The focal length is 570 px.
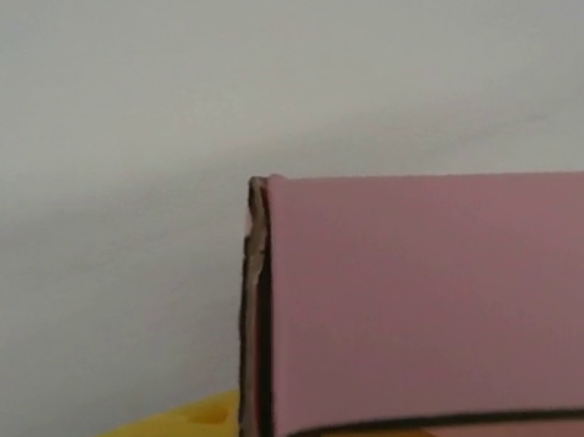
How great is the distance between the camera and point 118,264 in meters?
0.185

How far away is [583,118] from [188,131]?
0.498 ft

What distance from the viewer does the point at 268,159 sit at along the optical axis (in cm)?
21.1

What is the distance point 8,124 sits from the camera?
0.229 m

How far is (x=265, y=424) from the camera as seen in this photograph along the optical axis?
7.5cm

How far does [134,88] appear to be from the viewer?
0.789 ft

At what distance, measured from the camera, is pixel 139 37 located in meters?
0.263

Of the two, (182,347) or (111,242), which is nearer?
(182,347)

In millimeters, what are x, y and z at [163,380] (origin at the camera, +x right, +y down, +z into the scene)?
(-36, 45, 160)

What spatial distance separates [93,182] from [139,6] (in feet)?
0.383

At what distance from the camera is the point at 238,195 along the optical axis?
0.201m

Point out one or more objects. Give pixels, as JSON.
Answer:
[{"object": "paper box", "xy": [503, 294]}]

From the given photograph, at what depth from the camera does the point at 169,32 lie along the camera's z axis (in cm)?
26.4

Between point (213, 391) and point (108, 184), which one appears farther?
point (108, 184)

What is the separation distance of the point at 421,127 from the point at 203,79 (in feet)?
0.308

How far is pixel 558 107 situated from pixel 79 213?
0.607 ft

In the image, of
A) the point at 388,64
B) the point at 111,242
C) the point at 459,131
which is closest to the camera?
the point at 111,242

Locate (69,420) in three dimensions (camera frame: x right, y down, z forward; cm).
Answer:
(-6.0, 5.5, 15.4)
